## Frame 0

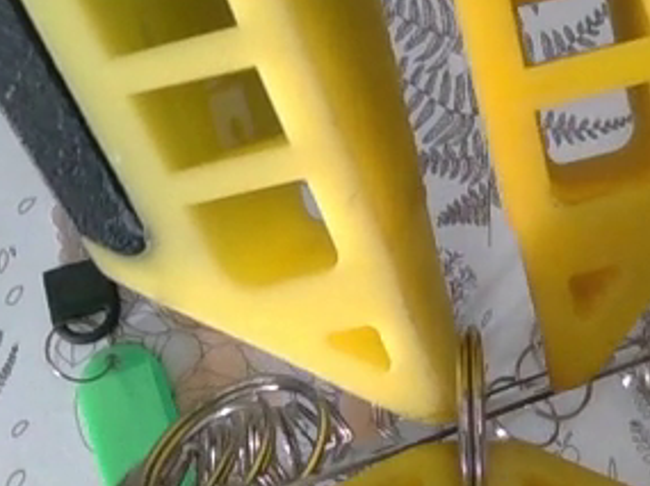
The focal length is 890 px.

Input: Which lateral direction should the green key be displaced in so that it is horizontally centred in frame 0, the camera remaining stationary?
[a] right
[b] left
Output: a
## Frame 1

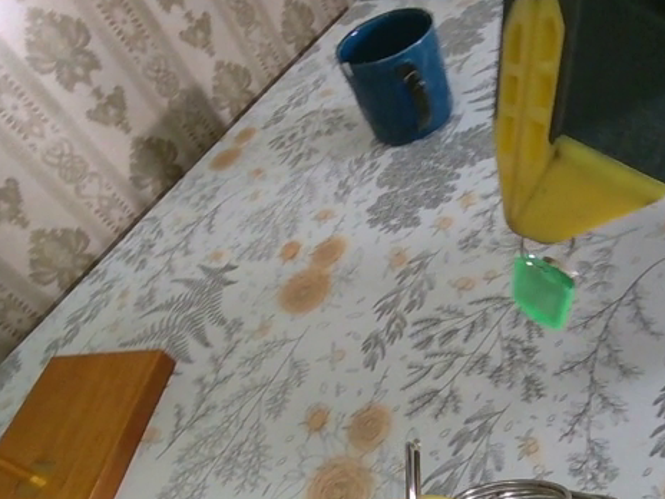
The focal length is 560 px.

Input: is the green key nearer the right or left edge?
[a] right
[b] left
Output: a
